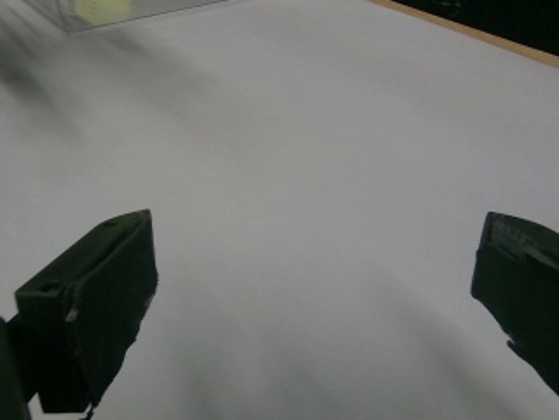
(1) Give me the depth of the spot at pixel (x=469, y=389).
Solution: around 139 mm
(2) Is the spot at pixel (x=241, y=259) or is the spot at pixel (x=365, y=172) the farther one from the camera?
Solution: the spot at pixel (x=365, y=172)
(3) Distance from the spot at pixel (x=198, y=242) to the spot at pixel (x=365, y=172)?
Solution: around 107 mm
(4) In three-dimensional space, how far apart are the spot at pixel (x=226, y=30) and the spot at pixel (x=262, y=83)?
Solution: around 108 mm
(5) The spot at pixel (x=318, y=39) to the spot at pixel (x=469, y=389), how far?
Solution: around 325 mm
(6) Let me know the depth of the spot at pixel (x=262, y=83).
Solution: around 297 mm
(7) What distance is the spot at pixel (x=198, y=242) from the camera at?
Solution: around 180 mm
